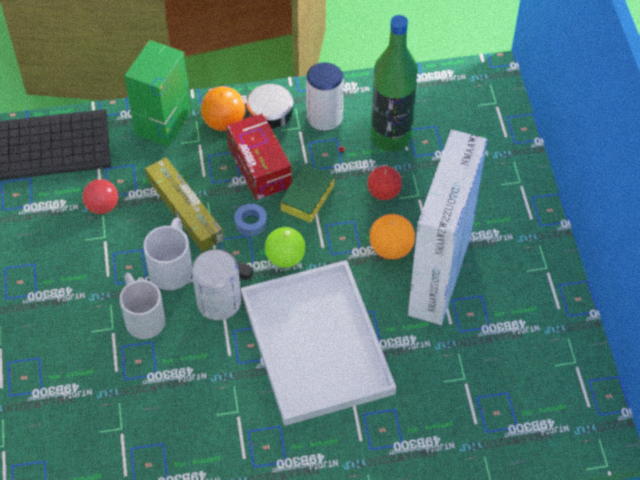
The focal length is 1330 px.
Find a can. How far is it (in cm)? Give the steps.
Position in the image: (271, 104)
Edges: (249, 94), (291, 114)
Size in the image = √((291 - 249)² + (114 - 94)²) = 47 px
Actual size ≈ 8.7 cm
Distance = focal length × actual size / size in the image = 1330 × 8.7 / 47 = 246.2 cm
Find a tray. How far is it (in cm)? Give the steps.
Position in the image: (317, 342)
Edges: (263, 359), (370, 323)
Size in the image = √((370 - 263)² + (359 - 323)²) = 113 px
Actual size ≈ 18.8 cm
Distance = focal length × actual size / size in the image = 1330 × 18.8 / 113 = 221.3 cm
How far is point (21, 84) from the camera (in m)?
3.506
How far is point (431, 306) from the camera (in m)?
2.176
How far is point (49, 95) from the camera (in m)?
3.476
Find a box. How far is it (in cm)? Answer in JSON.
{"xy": [446, 226], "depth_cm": 199.2}
